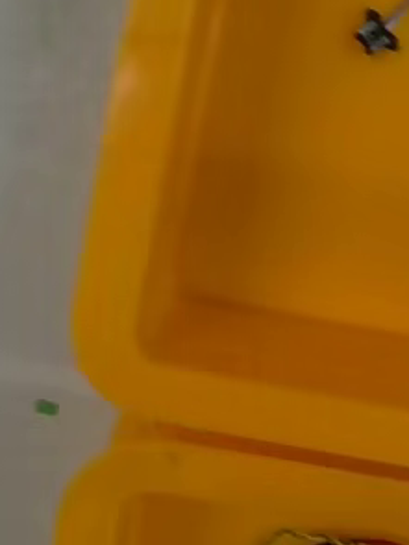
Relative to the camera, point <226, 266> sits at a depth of twenty-five centimetres.
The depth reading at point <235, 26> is twenty-three centimetres.
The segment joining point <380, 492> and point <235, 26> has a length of fifteen centimetres.
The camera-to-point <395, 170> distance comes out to twenty-four centimetres.
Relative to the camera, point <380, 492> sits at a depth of nineteen centimetres.
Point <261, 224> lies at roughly twenty-four centimetres from the camera.
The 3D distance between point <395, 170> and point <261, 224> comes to five centimetres.
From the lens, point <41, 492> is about twenty-six centimetres away.
